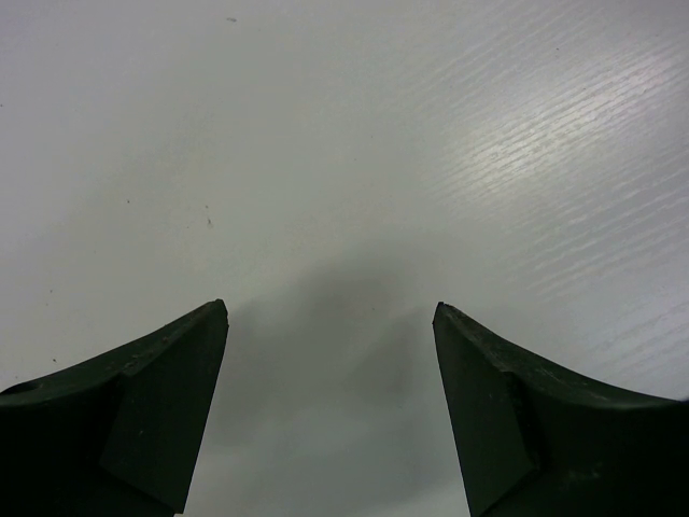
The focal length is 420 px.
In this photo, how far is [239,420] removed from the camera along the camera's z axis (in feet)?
0.673

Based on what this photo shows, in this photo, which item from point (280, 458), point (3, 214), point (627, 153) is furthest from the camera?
point (3, 214)

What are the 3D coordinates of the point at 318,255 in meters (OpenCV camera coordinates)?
(-0.014, -0.001, 0.191)

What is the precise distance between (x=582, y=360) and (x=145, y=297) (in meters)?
0.203

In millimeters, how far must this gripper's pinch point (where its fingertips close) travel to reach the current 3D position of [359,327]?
44

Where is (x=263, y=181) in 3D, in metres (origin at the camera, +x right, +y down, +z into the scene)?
(-0.039, -0.036, 0.194)

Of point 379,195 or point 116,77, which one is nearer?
point 379,195

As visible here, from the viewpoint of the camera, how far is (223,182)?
0.198 m

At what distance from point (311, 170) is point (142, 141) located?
0.288ft

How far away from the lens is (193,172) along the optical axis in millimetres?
201

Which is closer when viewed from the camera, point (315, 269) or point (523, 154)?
point (523, 154)

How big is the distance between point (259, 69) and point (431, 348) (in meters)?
0.146

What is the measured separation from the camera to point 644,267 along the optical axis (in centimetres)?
16.4

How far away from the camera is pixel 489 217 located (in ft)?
0.573

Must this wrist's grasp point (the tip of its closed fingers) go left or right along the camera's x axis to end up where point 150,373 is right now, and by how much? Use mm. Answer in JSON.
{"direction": "left", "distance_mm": 38}

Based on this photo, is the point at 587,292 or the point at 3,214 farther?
the point at 3,214

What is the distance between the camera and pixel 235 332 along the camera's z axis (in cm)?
20.2

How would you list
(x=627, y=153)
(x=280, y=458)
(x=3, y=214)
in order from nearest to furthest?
(x=627, y=153) → (x=280, y=458) → (x=3, y=214)

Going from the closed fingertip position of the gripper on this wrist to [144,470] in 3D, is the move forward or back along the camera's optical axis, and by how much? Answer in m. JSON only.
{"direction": "back", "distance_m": 0.057}

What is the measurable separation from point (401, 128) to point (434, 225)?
44 millimetres

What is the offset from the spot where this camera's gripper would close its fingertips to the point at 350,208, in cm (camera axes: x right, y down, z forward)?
(0.8, -4.1, 3.7)

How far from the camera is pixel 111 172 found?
0.688 ft

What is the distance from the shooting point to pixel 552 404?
0.065m

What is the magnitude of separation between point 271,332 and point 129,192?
10.0 centimetres

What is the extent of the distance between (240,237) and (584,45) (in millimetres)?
164

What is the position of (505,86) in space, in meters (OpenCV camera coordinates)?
(0.064, -0.070, 0.170)

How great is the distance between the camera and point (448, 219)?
7.02 inches
